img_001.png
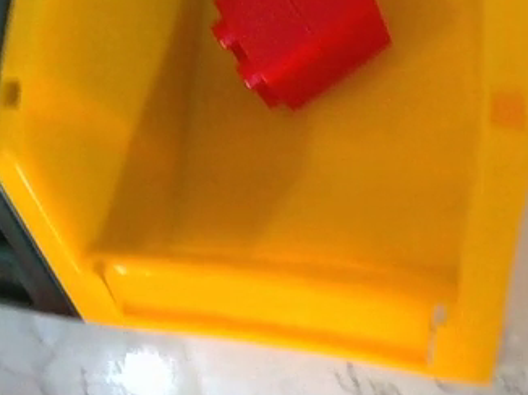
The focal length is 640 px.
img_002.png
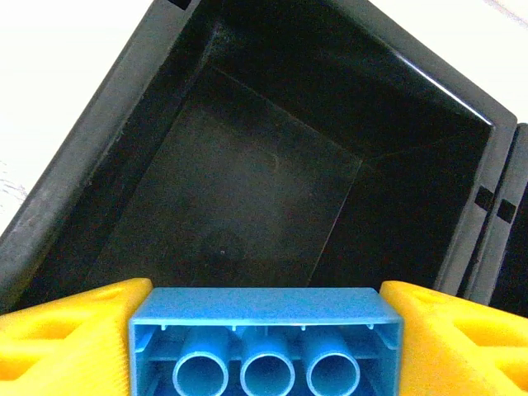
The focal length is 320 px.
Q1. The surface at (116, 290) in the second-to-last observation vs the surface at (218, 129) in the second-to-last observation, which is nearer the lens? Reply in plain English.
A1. It looks like the surface at (116, 290) in the second-to-last observation is nearer.

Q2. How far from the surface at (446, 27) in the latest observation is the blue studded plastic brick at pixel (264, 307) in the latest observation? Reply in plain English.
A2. Close to 22.5 centimeters.

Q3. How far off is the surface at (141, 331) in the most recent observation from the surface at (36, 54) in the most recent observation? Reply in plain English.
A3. About 13.6 centimeters, straight-line.

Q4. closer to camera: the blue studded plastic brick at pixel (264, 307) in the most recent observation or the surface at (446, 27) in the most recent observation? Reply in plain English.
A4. The blue studded plastic brick at pixel (264, 307) in the most recent observation, by the look of it.

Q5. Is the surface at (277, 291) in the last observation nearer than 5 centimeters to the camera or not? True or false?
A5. false

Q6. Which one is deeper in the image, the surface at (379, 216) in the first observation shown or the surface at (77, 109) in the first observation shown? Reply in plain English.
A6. The surface at (379, 216) in the first observation shown, I'd say.

